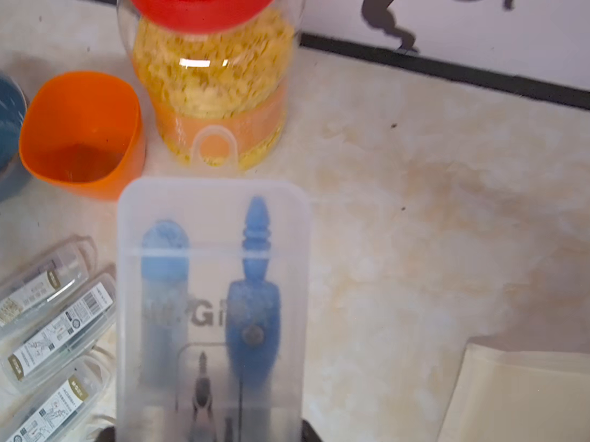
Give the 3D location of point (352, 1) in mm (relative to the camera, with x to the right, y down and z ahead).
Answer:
(57, -227, 444)

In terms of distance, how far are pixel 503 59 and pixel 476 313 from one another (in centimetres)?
26.6

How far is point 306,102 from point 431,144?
13.4cm

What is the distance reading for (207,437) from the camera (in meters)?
0.074

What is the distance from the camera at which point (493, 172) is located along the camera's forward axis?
0.422 metres

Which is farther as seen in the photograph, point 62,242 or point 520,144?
point 520,144

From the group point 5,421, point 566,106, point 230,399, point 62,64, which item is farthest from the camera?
point 566,106

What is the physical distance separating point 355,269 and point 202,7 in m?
0.252

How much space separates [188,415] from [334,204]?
32.7 centimetres

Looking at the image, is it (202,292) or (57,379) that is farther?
(57,379)

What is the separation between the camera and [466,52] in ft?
1.540

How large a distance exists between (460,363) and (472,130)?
222 millimetres

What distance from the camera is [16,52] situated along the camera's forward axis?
1.318 ft

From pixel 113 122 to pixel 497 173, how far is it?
397mm

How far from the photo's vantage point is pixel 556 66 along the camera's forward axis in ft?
1.511

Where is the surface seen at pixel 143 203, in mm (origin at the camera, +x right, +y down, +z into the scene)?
(-35, -4, 78)

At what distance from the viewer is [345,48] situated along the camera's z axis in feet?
1.489

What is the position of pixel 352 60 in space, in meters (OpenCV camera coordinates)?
(0.058, -0.168, 0.446)

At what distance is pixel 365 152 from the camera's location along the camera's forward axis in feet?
1.352

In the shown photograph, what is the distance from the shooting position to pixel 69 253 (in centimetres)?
32.6

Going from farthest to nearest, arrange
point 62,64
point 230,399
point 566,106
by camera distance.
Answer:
point 566,106 > point 62,64 > point 230,399

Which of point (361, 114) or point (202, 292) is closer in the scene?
point (202, 292)

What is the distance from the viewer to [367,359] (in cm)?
34.6
